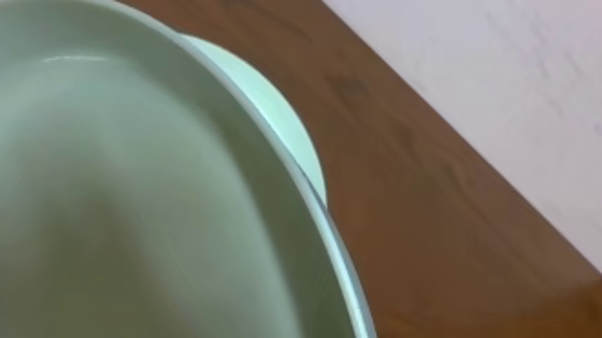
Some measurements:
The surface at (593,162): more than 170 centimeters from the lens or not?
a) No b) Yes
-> a) No
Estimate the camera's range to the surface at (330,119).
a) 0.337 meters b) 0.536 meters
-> b) 0.536 meters
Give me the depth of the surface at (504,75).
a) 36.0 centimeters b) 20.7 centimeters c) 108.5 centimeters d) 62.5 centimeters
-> d) 62.5 centimeters
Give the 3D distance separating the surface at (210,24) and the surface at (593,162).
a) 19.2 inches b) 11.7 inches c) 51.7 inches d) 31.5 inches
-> a) 19.2 inches
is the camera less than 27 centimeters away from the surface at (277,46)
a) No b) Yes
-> a) No
